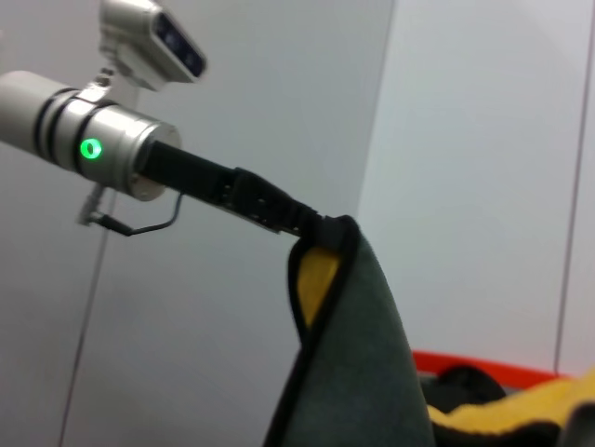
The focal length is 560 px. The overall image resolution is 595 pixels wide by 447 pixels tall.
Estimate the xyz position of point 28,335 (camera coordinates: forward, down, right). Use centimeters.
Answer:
(69.1, 13.4, -33.4)

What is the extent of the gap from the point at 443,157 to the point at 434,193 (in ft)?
0.163

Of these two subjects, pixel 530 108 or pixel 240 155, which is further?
pixel 240 155

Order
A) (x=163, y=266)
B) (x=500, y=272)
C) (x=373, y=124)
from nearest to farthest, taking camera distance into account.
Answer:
(x=500, y=272), (x=163, y=266), (x=373, y=124)

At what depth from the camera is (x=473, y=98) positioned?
2.444 ft

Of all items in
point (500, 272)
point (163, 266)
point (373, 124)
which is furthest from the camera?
point (373, 124)

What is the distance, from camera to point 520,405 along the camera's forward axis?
1.044 feet

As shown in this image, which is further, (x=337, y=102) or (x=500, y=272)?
(x=337, y=102)

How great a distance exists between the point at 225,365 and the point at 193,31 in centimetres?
47.4

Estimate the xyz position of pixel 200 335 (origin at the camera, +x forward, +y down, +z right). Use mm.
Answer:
(795, 156, -146)

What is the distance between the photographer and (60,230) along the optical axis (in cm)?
71.4

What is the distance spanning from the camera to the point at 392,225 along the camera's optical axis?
2.761 feet

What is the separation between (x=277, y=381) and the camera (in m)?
0.849

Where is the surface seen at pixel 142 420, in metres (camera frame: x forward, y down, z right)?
(0.749, 0.257, -0.212)

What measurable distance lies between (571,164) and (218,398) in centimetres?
54.6

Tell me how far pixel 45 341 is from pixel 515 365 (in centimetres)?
55.4

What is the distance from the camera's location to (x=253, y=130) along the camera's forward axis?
2.751 ft

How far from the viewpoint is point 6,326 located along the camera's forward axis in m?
0.680

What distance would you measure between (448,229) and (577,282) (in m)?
0.197

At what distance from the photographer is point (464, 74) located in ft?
2.529

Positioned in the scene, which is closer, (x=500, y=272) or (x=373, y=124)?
(x=500, y=272)

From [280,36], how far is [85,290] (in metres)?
0.462

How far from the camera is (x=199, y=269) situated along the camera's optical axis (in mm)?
799
